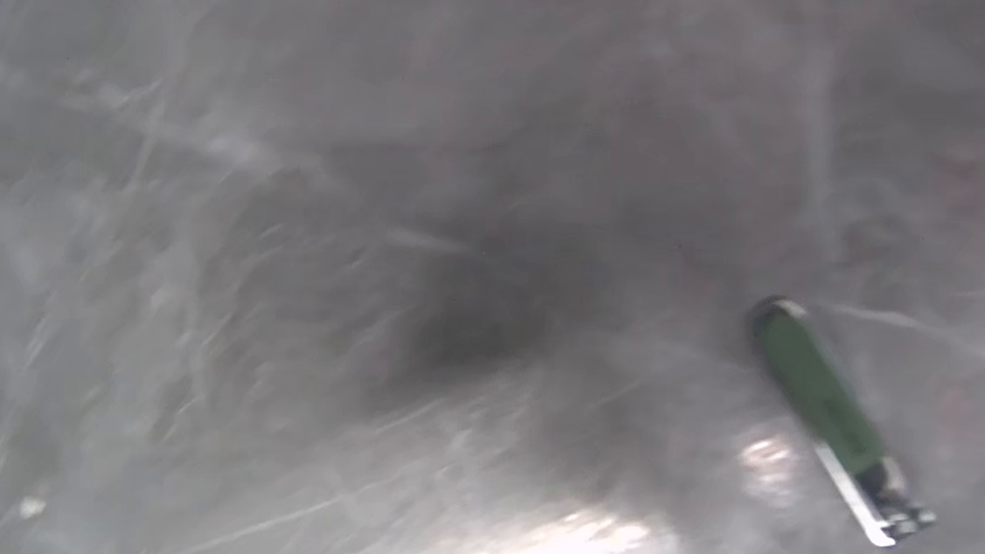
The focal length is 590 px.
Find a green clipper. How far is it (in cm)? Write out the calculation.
Pixel: (831, 419)
Edges: (759, 303), (907, 536)
Size in the image = √((907 − 759)² + (536 − 303)²) = 276 px
True size ≈ 6.4 cm
Distance = focal length × true size / size in the image = 590 × 6.4 / 276 = 13.7 cm
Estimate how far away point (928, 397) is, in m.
0.137
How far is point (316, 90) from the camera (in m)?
0.136
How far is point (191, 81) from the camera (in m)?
0.137
